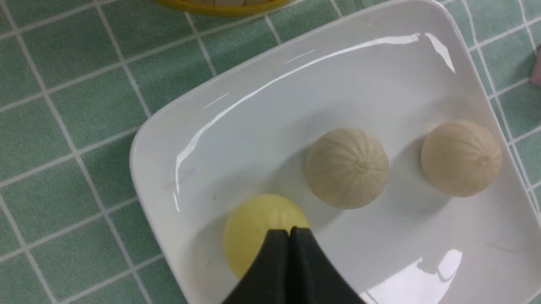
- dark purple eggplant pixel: Not found
